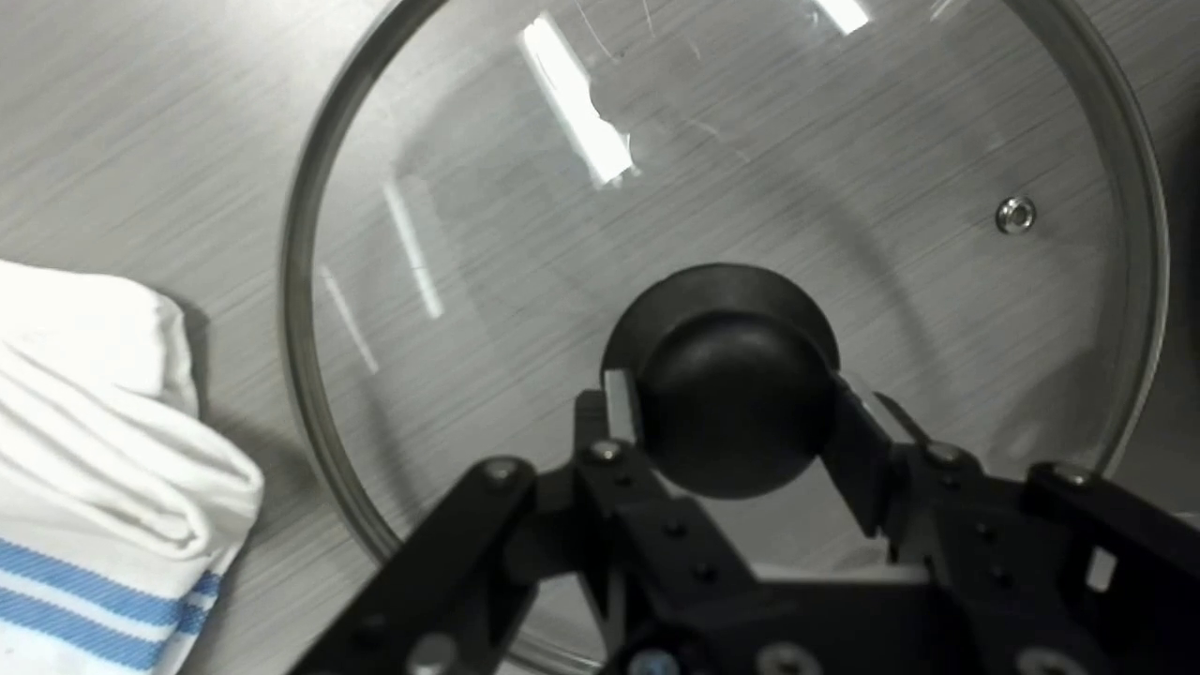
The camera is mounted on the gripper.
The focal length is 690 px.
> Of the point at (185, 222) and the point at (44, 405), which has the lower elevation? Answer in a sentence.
The one that's lower is the point at (185, 222).
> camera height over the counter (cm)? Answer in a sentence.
The lens's height over the counter is 24.8 cm.
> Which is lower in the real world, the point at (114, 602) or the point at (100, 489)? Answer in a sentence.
The one that's lower is the point at (114, 602).
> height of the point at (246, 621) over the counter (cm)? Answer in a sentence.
The point at (246, 621) is 0.0 cm above the counter.
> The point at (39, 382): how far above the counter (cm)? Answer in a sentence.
The point at (39, 382) is 2.5 cm above the counter.
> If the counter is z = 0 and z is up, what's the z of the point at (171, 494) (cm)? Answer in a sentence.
Measured up from the counter, the point at (171, 494) is at 4.5 cm.
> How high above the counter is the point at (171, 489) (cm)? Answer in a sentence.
Relative to the counter, the height of the point at (171, 489) is 4.4 cm.
